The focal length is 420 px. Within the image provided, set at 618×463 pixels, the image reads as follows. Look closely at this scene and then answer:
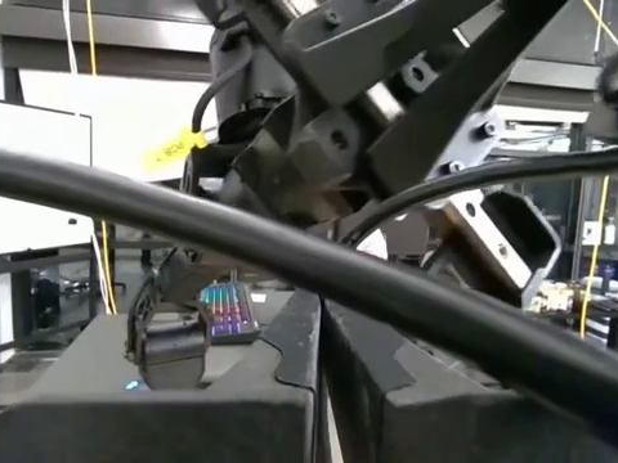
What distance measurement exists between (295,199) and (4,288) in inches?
127.24

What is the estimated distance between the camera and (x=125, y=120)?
10.529 feet

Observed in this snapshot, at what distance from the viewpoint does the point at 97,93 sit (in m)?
3.086

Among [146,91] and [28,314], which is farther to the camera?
[146,91]

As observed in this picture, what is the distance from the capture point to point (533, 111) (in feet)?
11.961

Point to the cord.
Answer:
(249,252)

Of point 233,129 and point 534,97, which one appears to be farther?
point 534,97

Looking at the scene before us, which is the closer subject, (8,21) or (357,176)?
(357,176)

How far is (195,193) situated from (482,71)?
0.581 feet

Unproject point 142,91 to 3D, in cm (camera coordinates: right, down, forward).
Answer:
(-135.2, -113.3, 328.4)

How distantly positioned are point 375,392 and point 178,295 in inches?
15.29

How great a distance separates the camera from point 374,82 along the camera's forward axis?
13.1 cm

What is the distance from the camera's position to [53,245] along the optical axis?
2745 millimetres

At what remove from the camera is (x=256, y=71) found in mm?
216

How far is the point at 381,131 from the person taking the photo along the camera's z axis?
5.41 inches

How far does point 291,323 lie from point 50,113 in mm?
3240

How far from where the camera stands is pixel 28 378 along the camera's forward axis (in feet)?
8.360

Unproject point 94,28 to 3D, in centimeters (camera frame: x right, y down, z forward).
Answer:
(-157.7, -149.3, 294.5)
